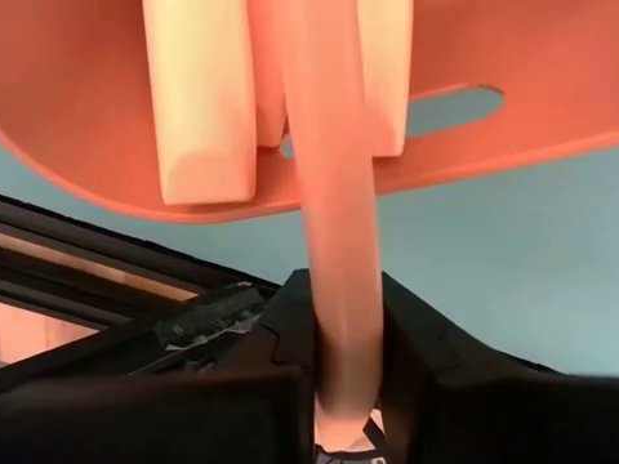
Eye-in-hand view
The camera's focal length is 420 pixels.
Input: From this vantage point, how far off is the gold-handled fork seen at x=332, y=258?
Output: 73 millimeters
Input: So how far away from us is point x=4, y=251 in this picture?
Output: 204 millimeters
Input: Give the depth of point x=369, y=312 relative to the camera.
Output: 77 millimeters
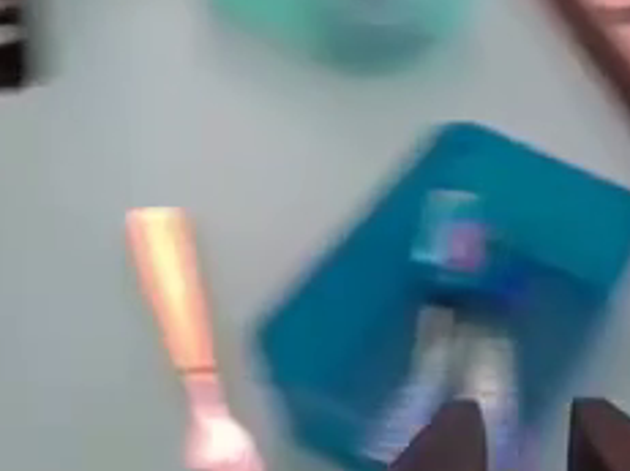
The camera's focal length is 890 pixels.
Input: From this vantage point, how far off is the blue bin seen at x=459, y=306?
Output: 453 millimeters
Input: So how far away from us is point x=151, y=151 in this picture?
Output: 560 millimeters
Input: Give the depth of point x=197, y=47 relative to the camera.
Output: 634 millimeters
